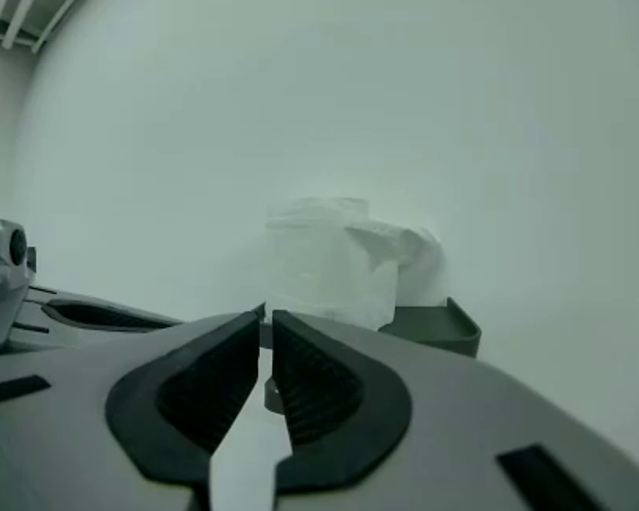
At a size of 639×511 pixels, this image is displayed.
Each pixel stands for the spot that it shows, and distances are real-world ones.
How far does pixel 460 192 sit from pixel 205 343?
25.6 cm

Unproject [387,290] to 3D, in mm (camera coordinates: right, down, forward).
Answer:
(57, 29, 206)

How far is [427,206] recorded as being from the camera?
0.240 metres

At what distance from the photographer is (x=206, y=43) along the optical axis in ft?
0.891

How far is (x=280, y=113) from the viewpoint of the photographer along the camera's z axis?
0.260m

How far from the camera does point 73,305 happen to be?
88 mm

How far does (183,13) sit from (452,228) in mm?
630

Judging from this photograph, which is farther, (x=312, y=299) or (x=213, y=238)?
(x=213, y=238)

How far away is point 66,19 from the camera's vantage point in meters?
0.467

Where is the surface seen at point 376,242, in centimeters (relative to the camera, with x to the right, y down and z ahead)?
(4.1, -0.8, 17.5)

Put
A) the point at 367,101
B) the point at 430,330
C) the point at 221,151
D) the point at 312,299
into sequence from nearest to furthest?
1. the point at 312,299
2. the point at 430,330
3. the point at 367,101
4. the point at 221,151

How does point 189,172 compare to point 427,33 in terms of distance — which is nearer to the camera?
point 427,33

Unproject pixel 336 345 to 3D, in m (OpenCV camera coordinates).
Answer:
(0.006, 0.031, 0.084)

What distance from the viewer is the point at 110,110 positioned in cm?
33.9

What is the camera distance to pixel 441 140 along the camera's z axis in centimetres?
22.8

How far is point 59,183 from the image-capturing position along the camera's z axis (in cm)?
41.5

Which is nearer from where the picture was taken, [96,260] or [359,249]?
[359,249]

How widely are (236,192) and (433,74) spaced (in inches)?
11.02

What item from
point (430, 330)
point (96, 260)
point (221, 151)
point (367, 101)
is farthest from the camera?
point (96, 260)

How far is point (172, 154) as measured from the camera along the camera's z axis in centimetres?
30.2

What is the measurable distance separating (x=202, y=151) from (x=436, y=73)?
0.325m

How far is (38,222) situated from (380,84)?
1075mm

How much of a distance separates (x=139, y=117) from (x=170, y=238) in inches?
10.55
